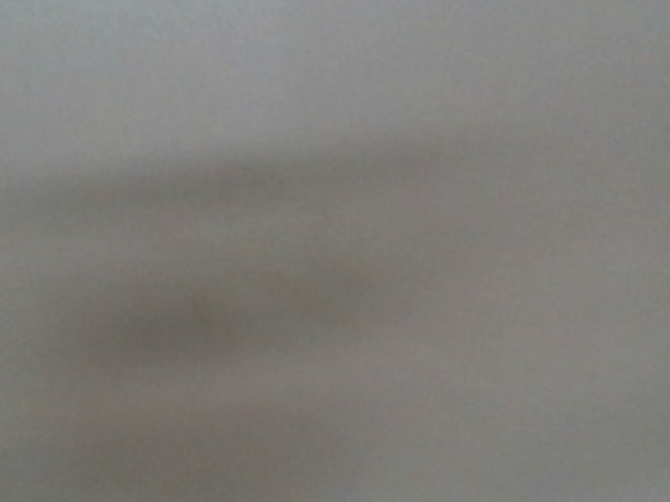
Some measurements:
Prompt: Which is closest to the camera between point (x=49, y=124) and point (x=616, y=312)?
Response: point (x=49, y=124)

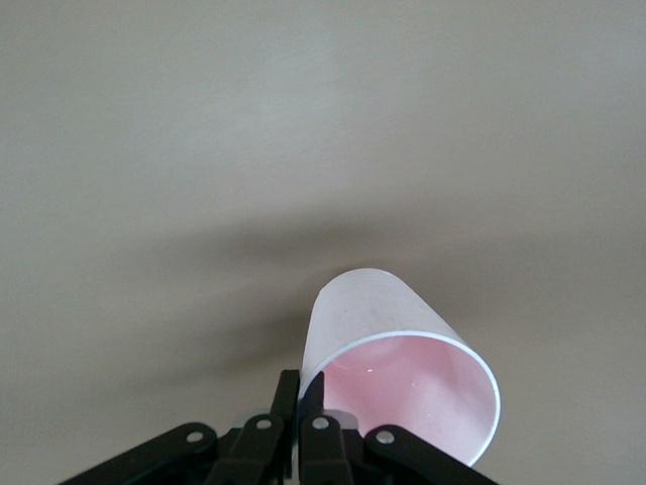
Prompt: Which is closest to the camera between point (x=565, y=197) and point (x=308, y=351)?
Response: point (x=308, y=351)

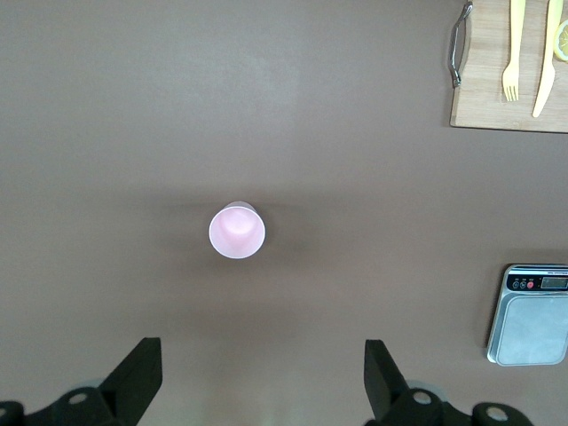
Prompt: Which is closest to the camera between point (x=341, y=104) and point (x=252, y=413)?
Response: point (x=341, y=104)

